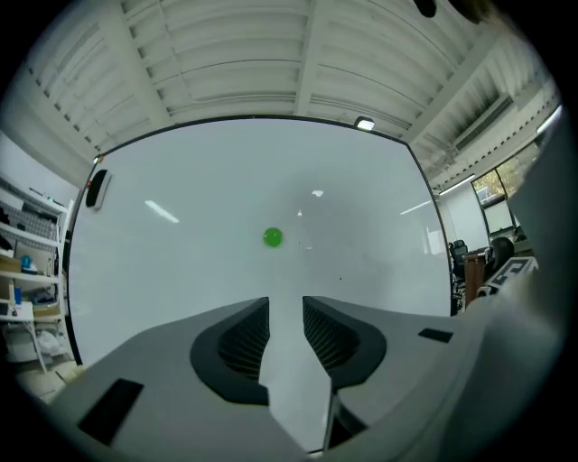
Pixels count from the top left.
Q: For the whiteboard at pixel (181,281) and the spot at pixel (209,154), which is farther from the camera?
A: the spot at pixel (209,154)
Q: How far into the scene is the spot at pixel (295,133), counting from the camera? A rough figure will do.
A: roughly 299mm
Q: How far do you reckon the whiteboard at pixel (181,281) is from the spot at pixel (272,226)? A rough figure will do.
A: roughly 175mm
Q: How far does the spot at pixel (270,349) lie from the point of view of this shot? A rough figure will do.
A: roughly 169mm
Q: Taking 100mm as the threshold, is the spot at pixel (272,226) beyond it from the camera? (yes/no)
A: yes
